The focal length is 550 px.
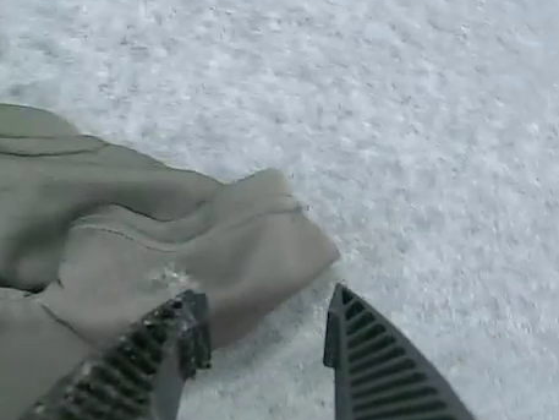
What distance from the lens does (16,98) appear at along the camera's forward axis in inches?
7.84

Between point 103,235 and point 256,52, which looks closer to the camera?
point 103,235

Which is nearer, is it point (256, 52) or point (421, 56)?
point (256, 52)

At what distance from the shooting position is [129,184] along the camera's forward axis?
0.18 metres

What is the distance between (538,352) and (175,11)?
0.777 ft

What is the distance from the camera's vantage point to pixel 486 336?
26.9 centimetres

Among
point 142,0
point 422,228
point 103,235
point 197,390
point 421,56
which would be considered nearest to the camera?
point 103,235

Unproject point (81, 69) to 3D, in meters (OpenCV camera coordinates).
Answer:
(-0.077, -0.054, 0.214)

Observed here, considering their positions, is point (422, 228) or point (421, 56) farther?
point (421, 56)

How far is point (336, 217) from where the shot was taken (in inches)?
9.90

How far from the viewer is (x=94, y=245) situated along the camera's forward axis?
17.2cm

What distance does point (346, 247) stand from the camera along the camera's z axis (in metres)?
0.25

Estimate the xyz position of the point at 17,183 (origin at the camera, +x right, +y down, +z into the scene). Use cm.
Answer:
(-8.2, -0.9, 17.2)

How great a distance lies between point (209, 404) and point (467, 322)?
13.4 cm

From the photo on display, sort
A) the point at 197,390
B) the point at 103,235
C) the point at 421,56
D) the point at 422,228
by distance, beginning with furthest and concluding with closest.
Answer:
the point at 421,56, the point at 422,228, the point at 197,390, the point at 103,235

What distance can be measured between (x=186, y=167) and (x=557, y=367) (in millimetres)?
210

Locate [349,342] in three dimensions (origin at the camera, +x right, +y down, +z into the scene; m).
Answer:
(0.014, 0.027, 0.113)

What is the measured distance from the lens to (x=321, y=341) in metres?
0.23

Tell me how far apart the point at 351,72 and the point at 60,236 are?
0.17 metres

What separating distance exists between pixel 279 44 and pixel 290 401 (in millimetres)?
161

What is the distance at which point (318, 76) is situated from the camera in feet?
0.89

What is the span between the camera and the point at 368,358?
0.11m

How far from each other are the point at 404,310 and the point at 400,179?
6.4 cm
